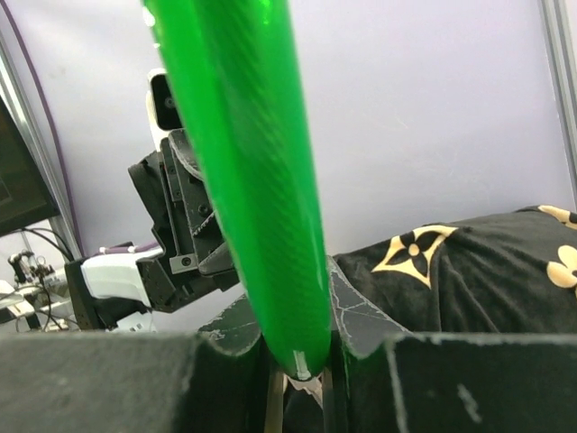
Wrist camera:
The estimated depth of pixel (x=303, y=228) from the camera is 0.067 m.
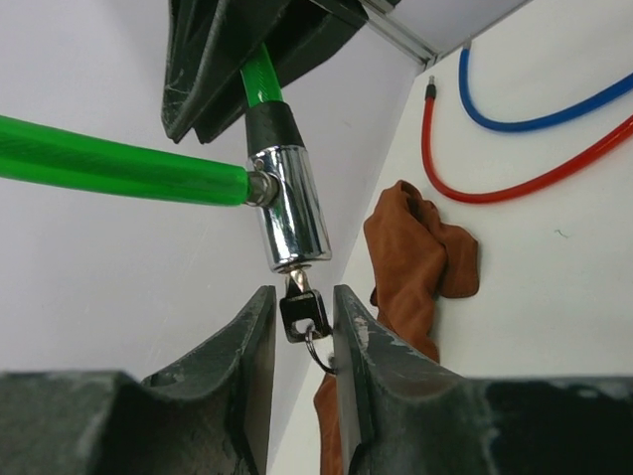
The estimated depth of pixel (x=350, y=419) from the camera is 0.099 m.
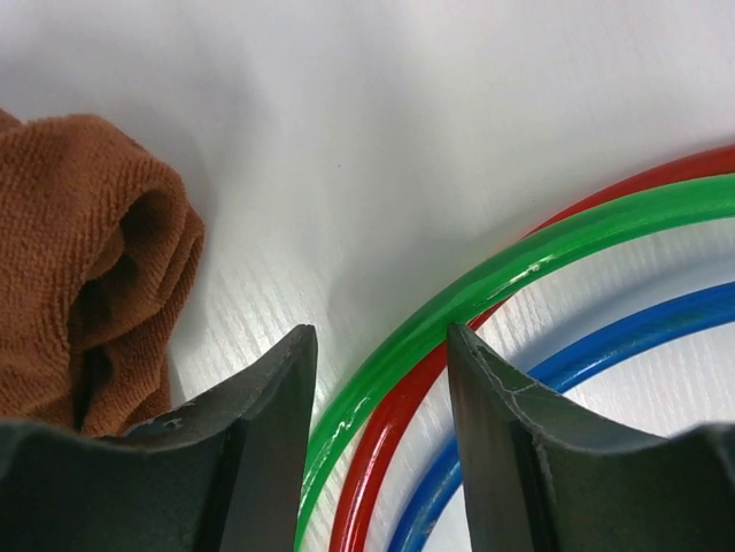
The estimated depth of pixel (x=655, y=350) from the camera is 0.165 m.
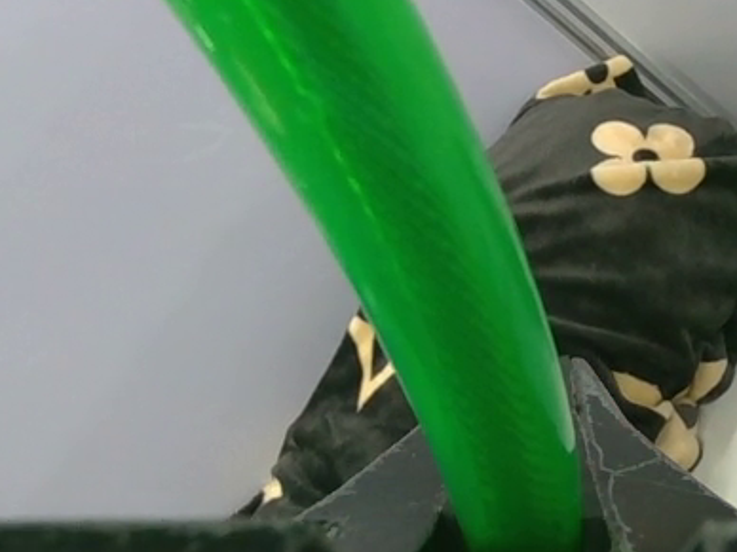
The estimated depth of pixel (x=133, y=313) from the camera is 0.789 m.
